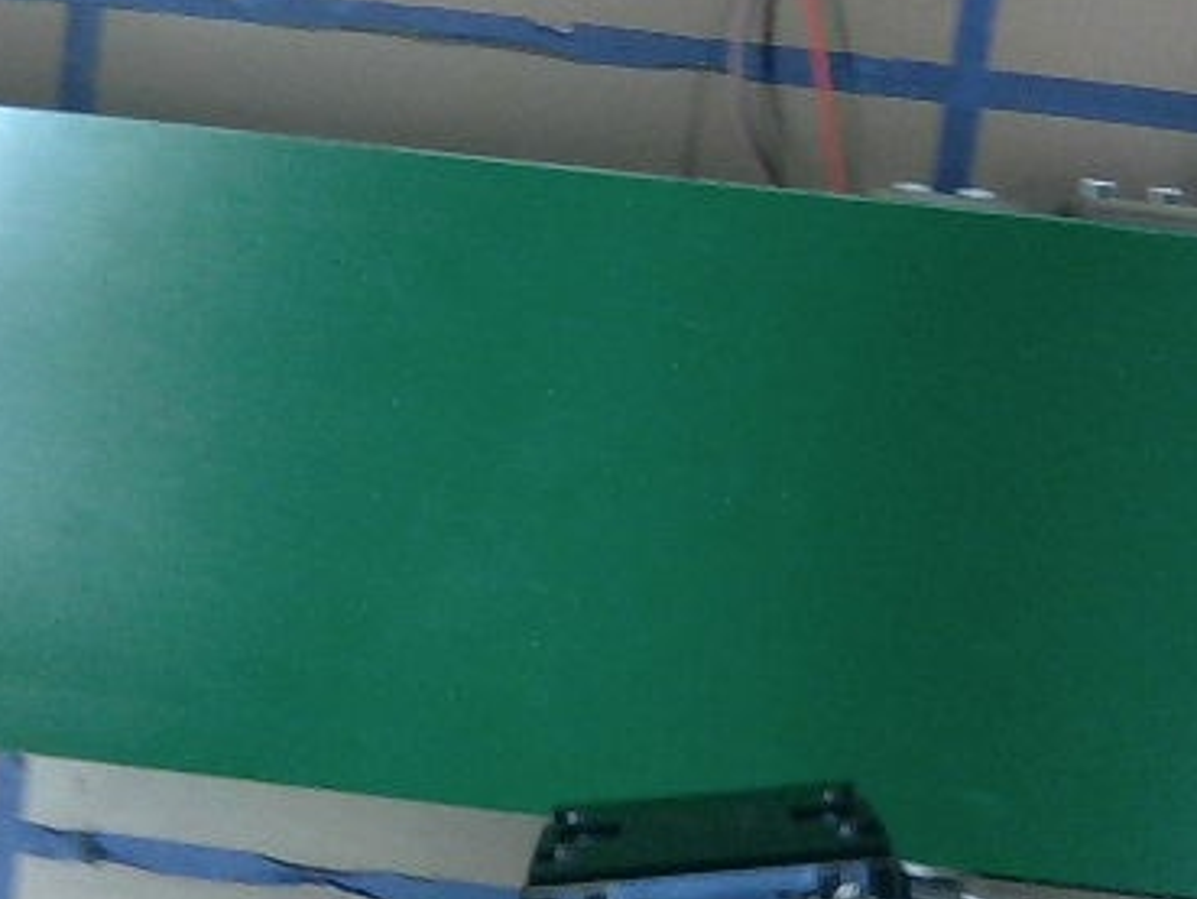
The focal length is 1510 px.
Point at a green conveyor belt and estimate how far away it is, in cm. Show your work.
Location: (300, 462)
Opposite edges: (419, 797), (491, 165)
Apparent span = sqrt((491 - 419)^2 + (797 - 165)^2) = 636 px
Physical span: about 14.4 cm
Distance from the camera = focal length * physical span / apparent span = 1510 * 14.4 / 636 = 34.2 cm
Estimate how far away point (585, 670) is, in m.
0.344
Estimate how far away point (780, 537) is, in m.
0.340
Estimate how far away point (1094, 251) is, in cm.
33.0
